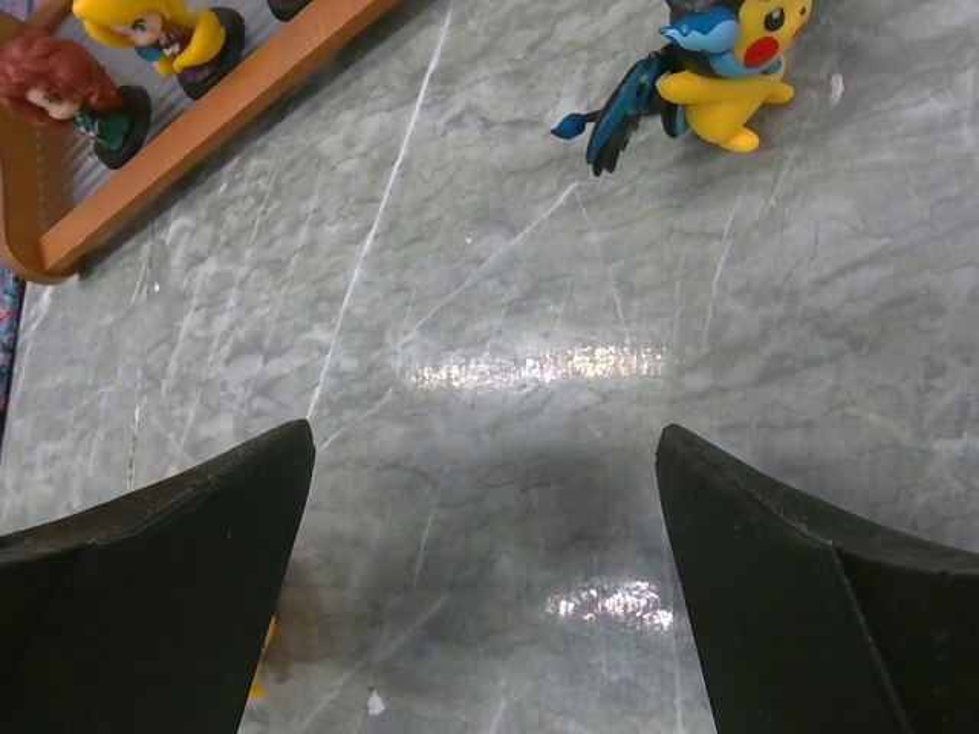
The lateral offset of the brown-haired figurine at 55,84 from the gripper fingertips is 0.203 m to the left.
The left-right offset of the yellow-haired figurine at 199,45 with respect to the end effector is 0.130 m to the left.
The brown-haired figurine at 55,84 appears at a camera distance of 0.277 m.
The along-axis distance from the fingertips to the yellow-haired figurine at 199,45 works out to 0.196 m.
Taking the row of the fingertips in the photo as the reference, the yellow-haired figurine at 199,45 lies above it.
